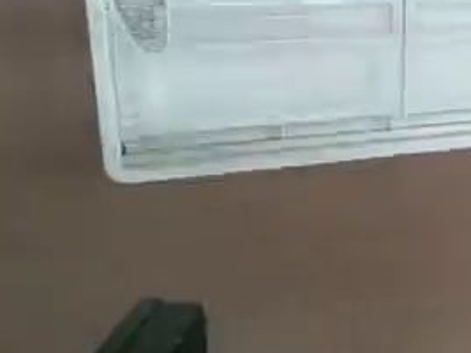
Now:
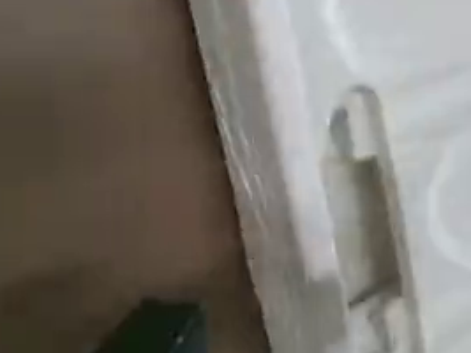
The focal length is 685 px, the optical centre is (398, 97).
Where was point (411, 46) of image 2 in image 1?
out of view
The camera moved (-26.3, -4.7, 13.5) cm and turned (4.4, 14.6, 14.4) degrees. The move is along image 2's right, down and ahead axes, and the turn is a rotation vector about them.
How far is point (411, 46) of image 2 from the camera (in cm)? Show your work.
Match in image 1: out of view, so can't triangulate
Depth ≈ 23.7 cm
